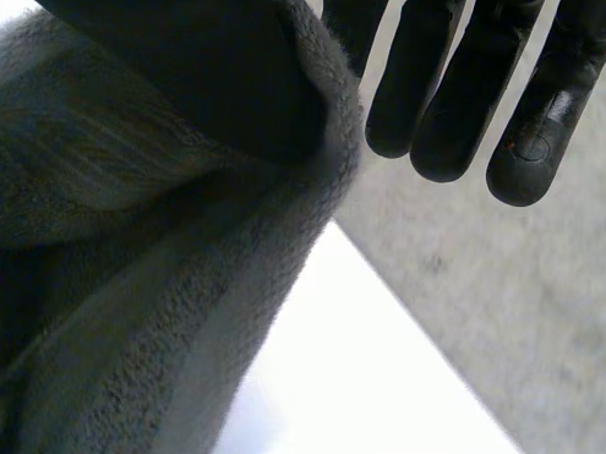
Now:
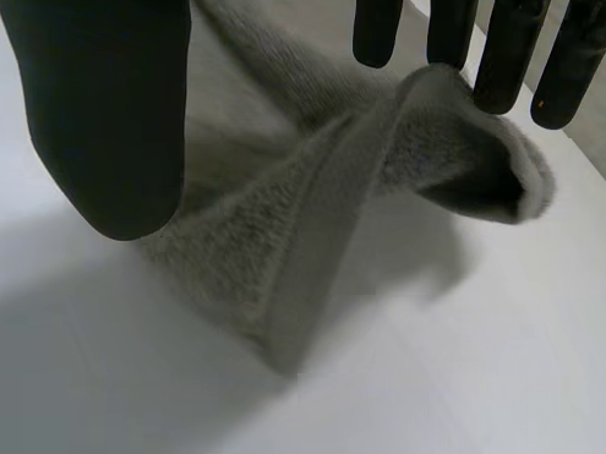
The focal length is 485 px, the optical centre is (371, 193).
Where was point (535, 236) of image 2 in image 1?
out of view
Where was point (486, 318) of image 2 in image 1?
out of view
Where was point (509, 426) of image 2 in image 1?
out of view
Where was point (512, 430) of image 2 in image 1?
out of view
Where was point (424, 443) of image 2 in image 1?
out of view
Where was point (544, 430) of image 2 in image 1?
out of view
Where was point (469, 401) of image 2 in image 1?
out of view
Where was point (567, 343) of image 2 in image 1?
out of view
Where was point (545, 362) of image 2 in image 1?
out of view
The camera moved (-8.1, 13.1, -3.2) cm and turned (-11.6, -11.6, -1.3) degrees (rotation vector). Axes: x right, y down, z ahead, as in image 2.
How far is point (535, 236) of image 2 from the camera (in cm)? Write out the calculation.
Same point in image 1: out of view, so can't triangulate
Depth ≈ 36.3 cm
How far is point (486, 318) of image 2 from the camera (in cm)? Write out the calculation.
Same point in image 1: out of view, so can't triangulate
Depth ≈ 25.9 cm
